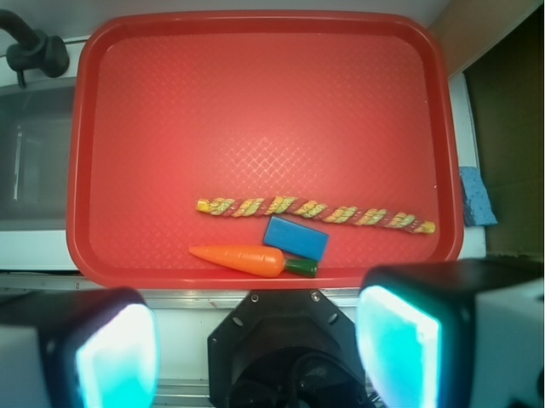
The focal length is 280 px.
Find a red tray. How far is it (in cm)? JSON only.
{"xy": [256, 102], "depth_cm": 31.1}
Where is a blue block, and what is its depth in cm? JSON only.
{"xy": [295, 237], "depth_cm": 28.1}
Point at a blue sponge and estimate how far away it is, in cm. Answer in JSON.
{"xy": [478, 196], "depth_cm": 29.2}
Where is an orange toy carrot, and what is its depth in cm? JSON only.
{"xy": [247, 257], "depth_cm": 27.5}
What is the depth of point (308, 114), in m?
0.31
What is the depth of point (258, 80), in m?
0.31
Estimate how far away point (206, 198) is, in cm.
30.0
